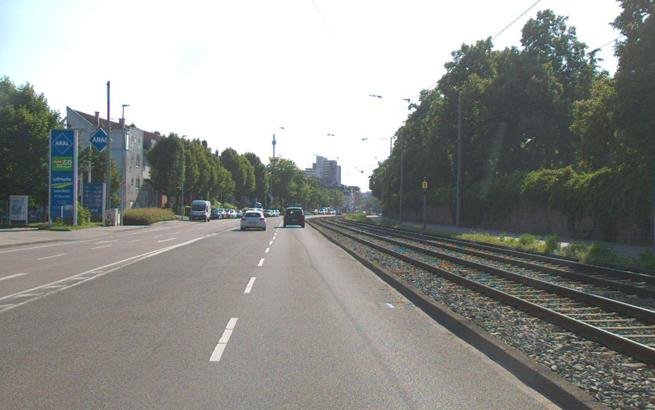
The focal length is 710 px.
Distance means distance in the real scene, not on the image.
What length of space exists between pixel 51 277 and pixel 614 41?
27.0 meters

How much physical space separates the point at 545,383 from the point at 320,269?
12.0 meters

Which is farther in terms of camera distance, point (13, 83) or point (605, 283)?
point (13, 83)

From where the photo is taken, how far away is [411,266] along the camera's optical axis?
65.0 ft

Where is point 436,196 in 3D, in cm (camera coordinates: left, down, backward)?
(-1027, -74, -6708)

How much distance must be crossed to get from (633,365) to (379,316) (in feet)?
13.4

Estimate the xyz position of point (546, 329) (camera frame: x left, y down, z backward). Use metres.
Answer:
(-2.84, 1.54, -9.26)

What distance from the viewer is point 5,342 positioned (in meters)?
8.20

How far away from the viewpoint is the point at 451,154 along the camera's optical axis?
7104 cm

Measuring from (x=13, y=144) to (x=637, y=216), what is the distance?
152 ft

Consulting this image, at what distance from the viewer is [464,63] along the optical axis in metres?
68.7

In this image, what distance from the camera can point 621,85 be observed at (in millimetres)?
30177

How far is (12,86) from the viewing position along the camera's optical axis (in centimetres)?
6281

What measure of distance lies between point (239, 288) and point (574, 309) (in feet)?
20.2

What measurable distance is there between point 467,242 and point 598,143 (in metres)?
7.22

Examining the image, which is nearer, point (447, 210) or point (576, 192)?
point (576, 192)

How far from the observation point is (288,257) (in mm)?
22514

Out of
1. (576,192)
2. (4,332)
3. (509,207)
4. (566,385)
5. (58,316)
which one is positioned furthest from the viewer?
(509,207)

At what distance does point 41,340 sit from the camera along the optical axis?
824 centimetres

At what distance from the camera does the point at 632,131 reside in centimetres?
2920

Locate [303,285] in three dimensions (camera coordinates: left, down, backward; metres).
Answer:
(0.48, 1.55, -14.49)

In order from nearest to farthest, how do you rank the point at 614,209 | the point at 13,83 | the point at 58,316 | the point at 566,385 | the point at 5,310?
the point at 566,385, the point at 58,316, the point at 5,310, the point at 614,209, the point at 13,83

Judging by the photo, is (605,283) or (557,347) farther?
(605,283)
